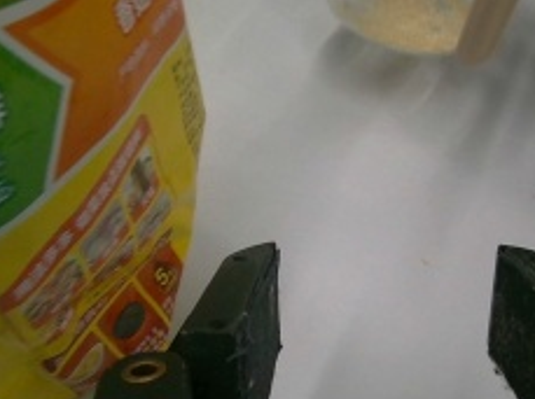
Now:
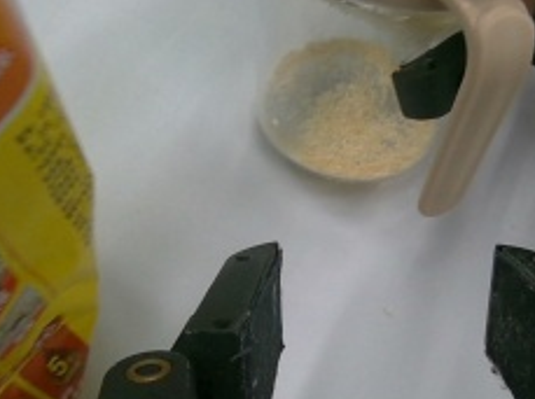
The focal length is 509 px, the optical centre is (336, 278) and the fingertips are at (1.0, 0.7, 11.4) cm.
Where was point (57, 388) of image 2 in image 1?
[160, 295]
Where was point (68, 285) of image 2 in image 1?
[180, 204]
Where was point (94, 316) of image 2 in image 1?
[188, 240]
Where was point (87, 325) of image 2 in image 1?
[183, 247]
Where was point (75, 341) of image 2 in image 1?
[175, 259]
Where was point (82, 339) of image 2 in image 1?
[179, 258]
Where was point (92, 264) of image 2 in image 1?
[194, 192]
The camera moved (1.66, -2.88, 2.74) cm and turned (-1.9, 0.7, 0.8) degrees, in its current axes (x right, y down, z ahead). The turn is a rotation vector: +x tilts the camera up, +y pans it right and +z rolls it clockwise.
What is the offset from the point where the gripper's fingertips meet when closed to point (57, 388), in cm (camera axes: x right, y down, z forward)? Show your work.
Match in image 1: (160, 295)
Lens distortion: small
Corrected for the turn = (160, 295) rotated by (1.9, -0.7, -0.8) degrees = (153, 281)
Parallax in y = 281 - 388 = -107 px
Pixels from centre = 281 - 278 = 3 px
Depth = (focal length * move down - pixels from centre * move ahead) / parallax = (509 * (-2.88) - 3 * 2.74) / (-107) = (-1465.92 - 8.22) / (-107) = -1474.14 / (-107) = 13.8 cm
Right of the camera = (x - centre x) * depth / focal length = (57 - 336) * 13.8 / 509 = -7.6 cm
Down from the camera = (y - centre y) * depth / focal length = (388 - 278) * 13.8 / 509 = 3.0 cm
Offset = (right, down, depth) - fingertips = (-7.6, 3.0, 13.8) - (1.0, 0.7, 11.4) = (-8.6, 2.3, 2.4) cm
Between the fingers? no
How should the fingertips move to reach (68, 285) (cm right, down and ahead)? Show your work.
Match in image 1: (180, 204)
Lens distortion: small
Corrected for the turn = (180, 204) rotated by (1.9, -0.7, -0.8) degrees = (171, 189)
Parallax in x = 171 - 68 = 103 px
Pixels from centre = 171 - 336 = -165 px
Depth = (focal length * move right - pixels from centre * move ahead) / parallax = (509 * 1.66 - (-165) * 2.74) / 103 = (844.94 - (-452.1)) / 103 = 1297.04 / 103 = 12.6 cm
Right of the camera = (x - centre x) * depth / focal length = (68 - 336) * 12.6 / 509 = -6.6 cm
Down from the camera = (y - centre y) * depth / focal length = (285 - 278) * 12.6 / 509 = 0.2 cm
Offset = (right, down, depth) - fingertips = (-6.6, 0.2, 12.6) - (1.0, 0.7, 11.4) = (-7.6, -0.5, 1.2) cm
Between the fingers? no
